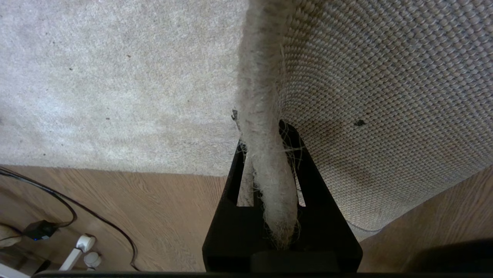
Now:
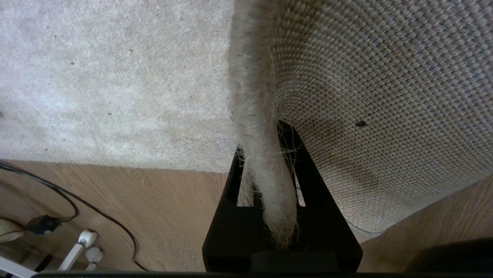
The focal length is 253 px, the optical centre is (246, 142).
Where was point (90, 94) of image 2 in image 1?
[88, 99]
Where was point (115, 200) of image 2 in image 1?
[114, 204]
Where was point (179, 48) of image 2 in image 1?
[176, 53]
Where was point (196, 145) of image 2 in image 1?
[194, 149]
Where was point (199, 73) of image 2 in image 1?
[196, 78]
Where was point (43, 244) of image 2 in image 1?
[40, 249]
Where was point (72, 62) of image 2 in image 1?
[70, 68]
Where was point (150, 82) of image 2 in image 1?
[148, 87]
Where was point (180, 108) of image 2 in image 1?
[177, 112]
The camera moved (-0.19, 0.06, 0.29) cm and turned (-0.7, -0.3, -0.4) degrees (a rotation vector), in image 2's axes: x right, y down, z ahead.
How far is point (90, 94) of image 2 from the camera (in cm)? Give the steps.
Same point in image 1: (88, 99)
Lens distortion: small
Corrected for the turn = (88, 99) rotated by (0.7, 0.3, 0.4) degrees = (90, 95)
Shift in y = 95 - 94 = 1 px, too small to triangulate
Depth by eye: about 35.7 cm
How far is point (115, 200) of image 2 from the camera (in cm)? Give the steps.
Same point in image 1: (114, 204)
Lens distortion: small
Corrected for the turn = (114, 204) rotated by (0.7, 0.3, 0.4) degrees = (116, 200)
Shift in x = 116 - 115 = 1 px, too small to triangulate
Depth by eye: about 57.1 cm
